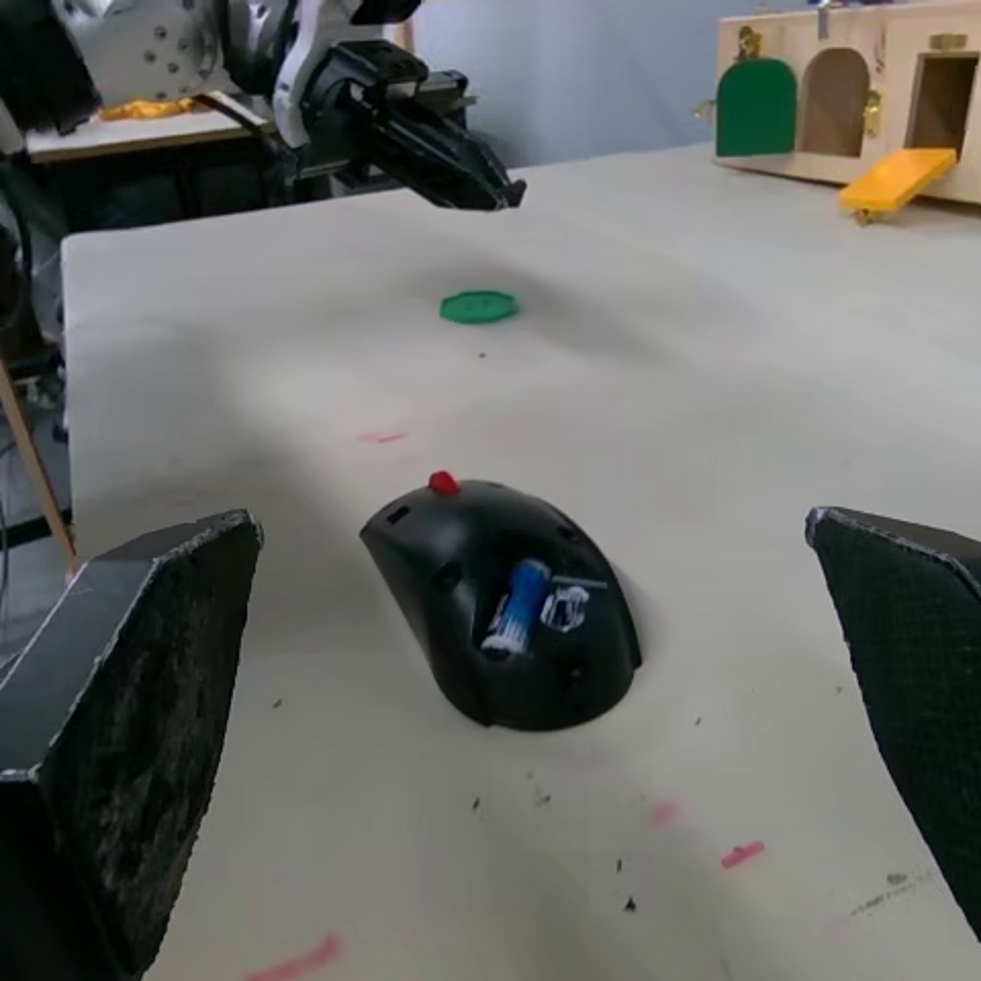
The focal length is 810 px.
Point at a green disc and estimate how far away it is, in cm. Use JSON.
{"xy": [477, 307], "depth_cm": 47.5}
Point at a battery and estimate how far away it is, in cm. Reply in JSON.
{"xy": [516, 608], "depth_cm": 21.9}
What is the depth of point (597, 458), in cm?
32.3
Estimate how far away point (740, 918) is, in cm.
16.2
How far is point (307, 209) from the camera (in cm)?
79.5
